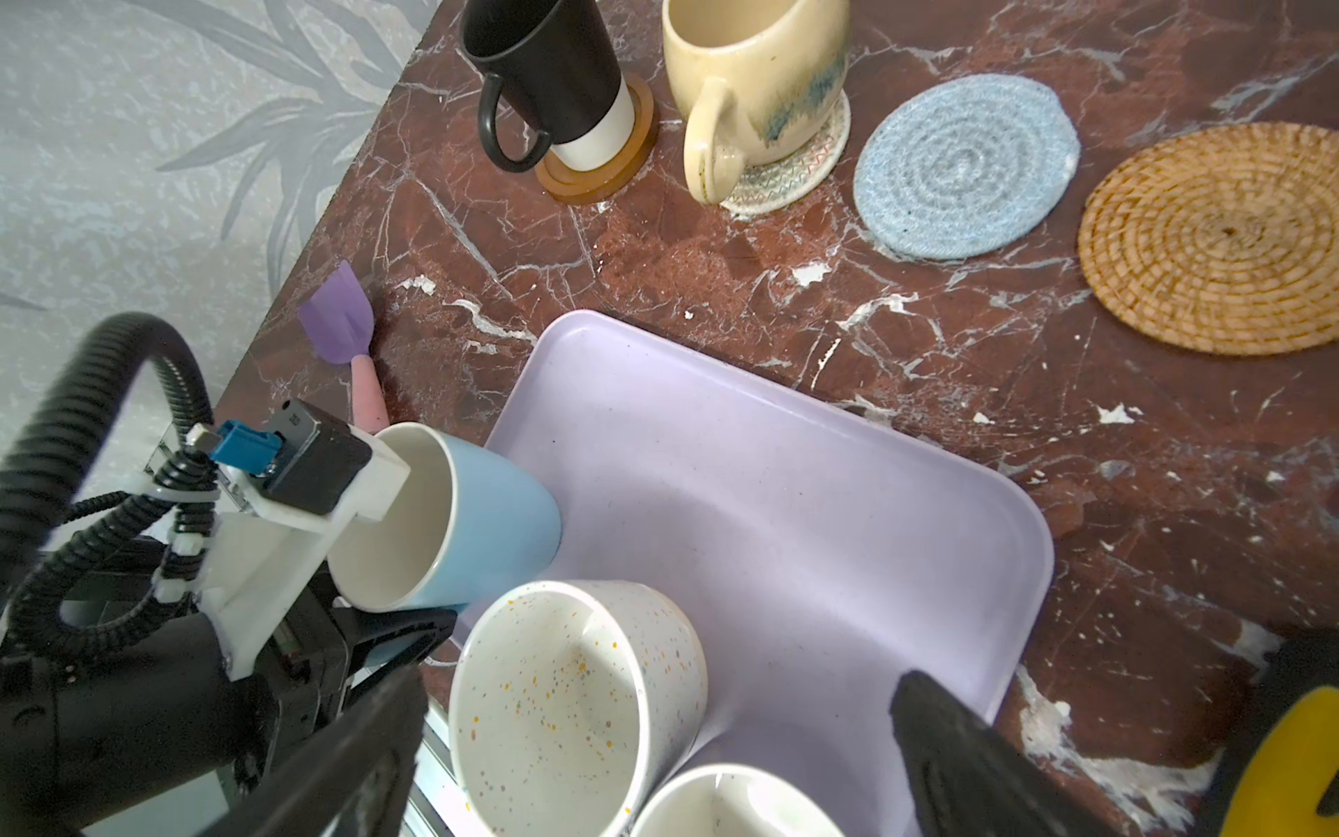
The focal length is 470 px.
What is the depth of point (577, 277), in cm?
36.1
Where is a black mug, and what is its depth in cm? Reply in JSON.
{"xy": [537, 44], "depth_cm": 27.8}
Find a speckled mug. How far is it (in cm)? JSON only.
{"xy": [579, 687], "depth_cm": 26.1}
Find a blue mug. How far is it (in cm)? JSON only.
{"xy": [467, 533], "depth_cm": 22.4}
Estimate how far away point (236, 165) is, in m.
0.52
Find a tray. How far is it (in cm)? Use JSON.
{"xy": [853, 559], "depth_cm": 23.4}
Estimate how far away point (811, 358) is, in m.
0.27
